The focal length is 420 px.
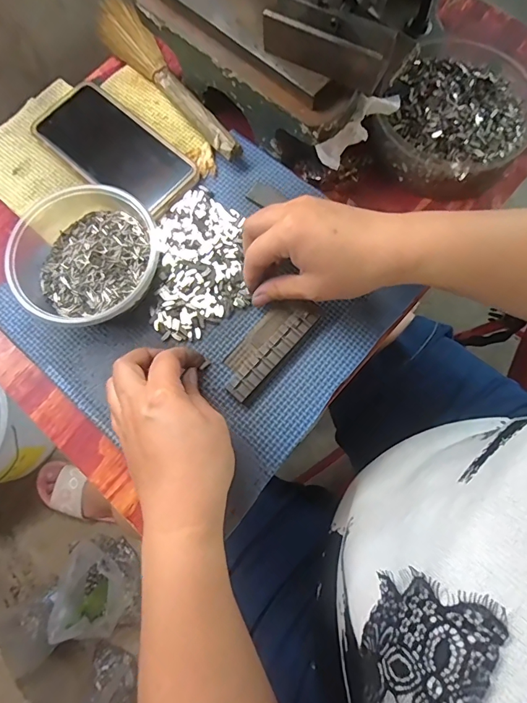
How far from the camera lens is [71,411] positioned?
1.107 feet

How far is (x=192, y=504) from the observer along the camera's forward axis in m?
0.24

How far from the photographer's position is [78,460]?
0.33m

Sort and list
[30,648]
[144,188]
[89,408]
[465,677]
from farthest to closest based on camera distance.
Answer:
[30,648] → [144,188] → [89,408] → [465,677]

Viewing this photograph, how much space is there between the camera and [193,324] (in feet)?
1.12

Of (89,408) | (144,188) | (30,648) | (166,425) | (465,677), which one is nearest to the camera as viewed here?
(465,677)

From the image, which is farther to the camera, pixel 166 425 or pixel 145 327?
pixel 145 327

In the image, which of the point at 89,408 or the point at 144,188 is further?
the point at 144,188

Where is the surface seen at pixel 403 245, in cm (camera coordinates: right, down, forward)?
(9.1, -6.8, 27.0)

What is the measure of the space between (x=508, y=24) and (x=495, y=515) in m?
0.49

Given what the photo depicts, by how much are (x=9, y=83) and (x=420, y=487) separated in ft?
2.17

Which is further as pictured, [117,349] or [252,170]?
[252,170]

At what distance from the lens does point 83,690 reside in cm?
81.5

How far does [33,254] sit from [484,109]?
0.41 meters

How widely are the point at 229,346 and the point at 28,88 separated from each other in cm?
48.2

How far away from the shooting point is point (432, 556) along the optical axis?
0.21m

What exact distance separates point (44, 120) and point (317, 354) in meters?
0.34

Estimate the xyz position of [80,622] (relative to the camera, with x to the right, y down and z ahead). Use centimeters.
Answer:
(-34.9, 51.7, 79.6)

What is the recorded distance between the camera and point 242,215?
371mm

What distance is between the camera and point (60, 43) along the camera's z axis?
0.53 m

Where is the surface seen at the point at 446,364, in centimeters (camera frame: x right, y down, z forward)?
(20.4, 1.5, 46.6)

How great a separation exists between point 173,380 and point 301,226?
132 mm

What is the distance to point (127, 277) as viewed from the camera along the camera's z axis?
333 millimetres
